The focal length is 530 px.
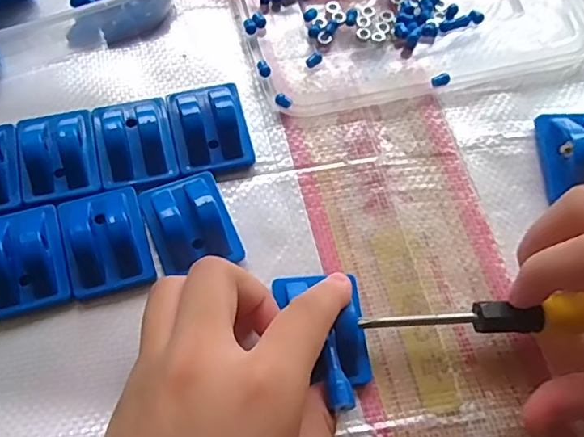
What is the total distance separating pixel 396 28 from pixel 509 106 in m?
0.065

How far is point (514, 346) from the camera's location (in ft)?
0.707

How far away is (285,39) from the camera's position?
10.65 inches

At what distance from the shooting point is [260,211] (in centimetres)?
23.1

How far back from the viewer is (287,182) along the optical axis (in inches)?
9.40

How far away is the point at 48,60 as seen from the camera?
25.5cm

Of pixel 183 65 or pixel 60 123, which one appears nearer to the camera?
pixel 60 123

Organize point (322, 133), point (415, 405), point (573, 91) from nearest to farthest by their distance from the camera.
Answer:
point (415, 405) < point (322, 133) < point (573, 91)

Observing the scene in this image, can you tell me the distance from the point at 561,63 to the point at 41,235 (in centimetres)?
25.8

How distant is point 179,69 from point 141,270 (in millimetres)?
108

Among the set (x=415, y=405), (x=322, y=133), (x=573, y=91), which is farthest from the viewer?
(x=573, y=91)

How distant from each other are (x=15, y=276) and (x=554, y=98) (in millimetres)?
258

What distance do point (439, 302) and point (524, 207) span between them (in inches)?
2.46

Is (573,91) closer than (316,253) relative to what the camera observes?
No

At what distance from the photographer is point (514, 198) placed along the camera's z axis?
9.76 inches

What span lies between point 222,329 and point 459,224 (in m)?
0.129

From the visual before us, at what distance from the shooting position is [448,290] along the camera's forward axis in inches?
8.84

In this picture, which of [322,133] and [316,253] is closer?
[316,253]

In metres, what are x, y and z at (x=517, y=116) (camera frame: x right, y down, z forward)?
(0.103, -0.046, 0.266)

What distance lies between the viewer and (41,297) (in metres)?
0.197

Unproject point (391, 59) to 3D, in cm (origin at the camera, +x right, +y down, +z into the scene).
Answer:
(4.6, -7.7, 27.3)

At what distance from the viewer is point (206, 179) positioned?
22.8cm

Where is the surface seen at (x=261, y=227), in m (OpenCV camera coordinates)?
(-0.014, 0.005, 0.228)
